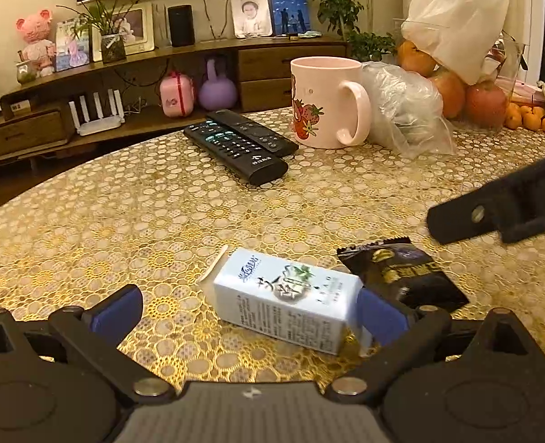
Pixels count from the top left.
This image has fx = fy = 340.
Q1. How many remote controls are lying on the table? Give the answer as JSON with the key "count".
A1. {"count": 2}

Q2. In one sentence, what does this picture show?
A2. A black gripper is around a small white carton on a patterned tablecloth, with household items on the table and a wooden cabinet behind.

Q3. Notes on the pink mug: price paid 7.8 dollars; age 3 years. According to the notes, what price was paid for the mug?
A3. The price paid for the mug was 7.8 dollars.

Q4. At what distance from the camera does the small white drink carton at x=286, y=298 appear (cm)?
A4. 15.9 centimetres

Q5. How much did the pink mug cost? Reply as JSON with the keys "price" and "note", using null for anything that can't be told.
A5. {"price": null, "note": "The photo doesn't show what the mug cost."}

